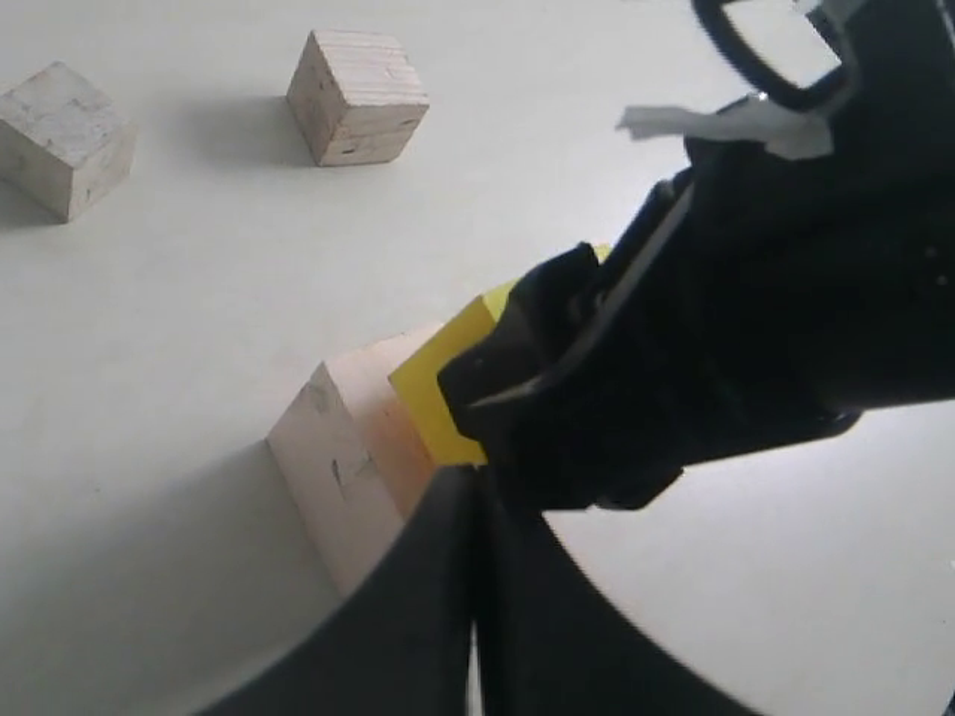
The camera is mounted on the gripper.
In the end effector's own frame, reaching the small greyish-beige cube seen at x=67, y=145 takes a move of 16.1cm left, 3.6cm up and 19.6cm forward.
